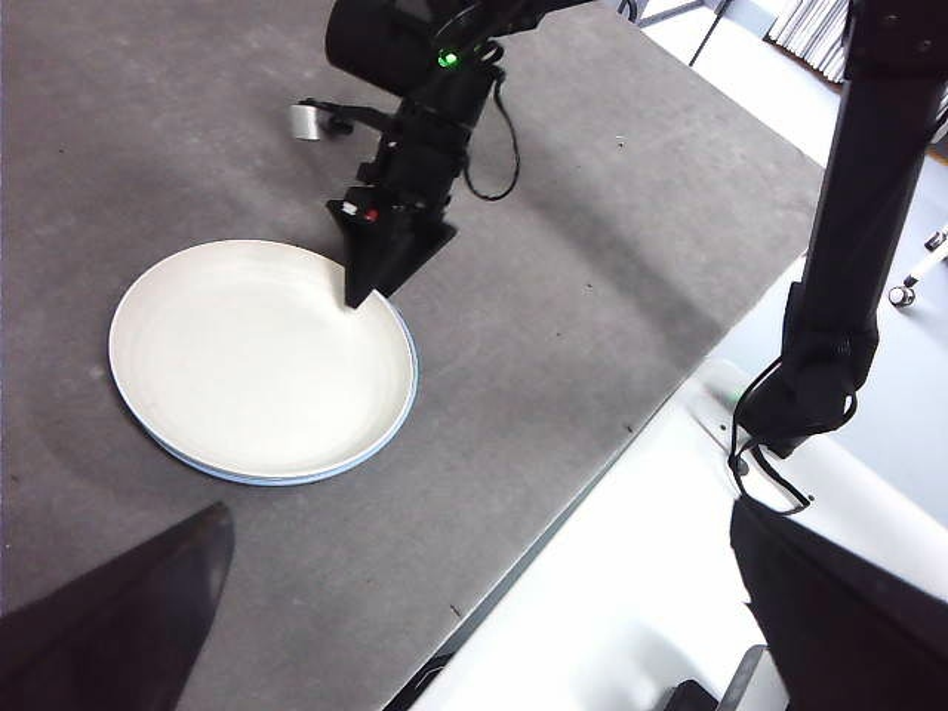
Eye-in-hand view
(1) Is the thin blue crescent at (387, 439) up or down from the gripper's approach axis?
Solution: Down
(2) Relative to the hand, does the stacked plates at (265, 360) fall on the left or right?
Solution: Left
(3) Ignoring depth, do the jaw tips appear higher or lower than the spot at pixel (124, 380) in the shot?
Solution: Lower
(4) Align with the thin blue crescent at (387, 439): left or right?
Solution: Left
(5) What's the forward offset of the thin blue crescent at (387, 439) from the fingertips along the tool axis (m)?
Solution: 0.322 m
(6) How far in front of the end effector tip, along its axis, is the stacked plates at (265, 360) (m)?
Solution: 0.360 m
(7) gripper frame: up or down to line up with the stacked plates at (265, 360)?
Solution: Down
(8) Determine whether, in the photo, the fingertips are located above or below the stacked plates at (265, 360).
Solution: Below
